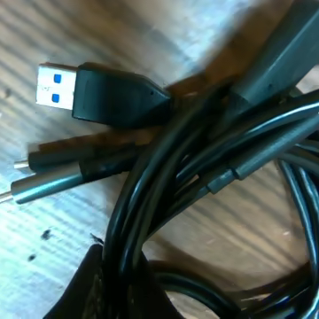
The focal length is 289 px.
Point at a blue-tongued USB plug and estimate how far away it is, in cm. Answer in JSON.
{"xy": [91, 92], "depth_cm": 9.0}
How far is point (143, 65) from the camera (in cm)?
9.1
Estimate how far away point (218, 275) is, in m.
0.12
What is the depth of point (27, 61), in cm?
9.1
